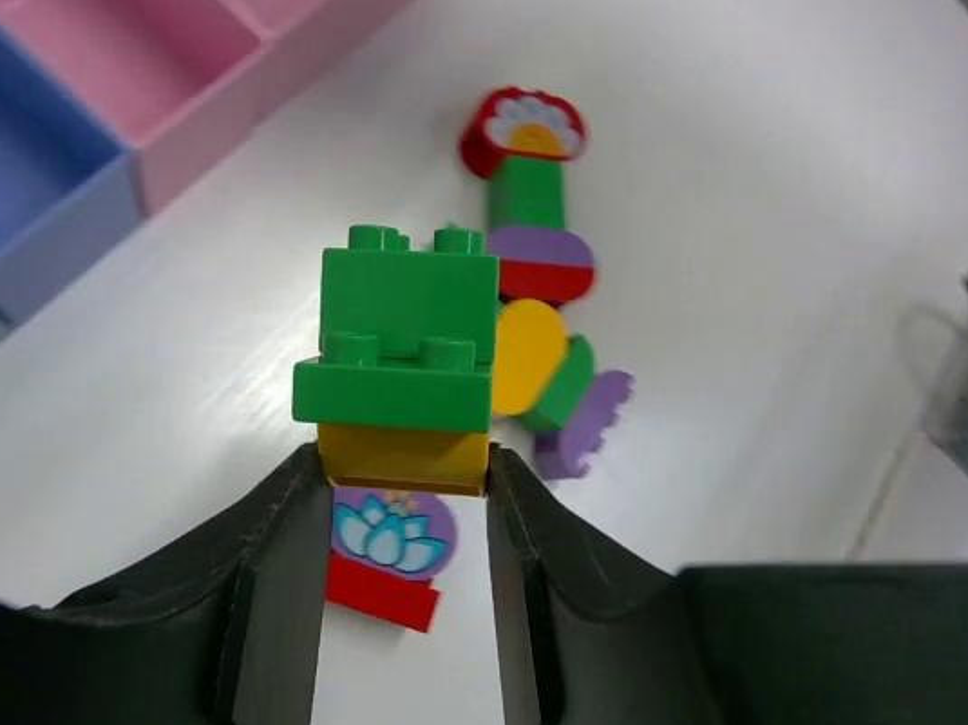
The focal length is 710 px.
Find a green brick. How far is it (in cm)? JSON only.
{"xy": [525, 190], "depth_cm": 36.5}
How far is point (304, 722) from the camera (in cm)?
11.5
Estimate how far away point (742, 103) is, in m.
0.466
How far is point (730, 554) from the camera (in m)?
0.400
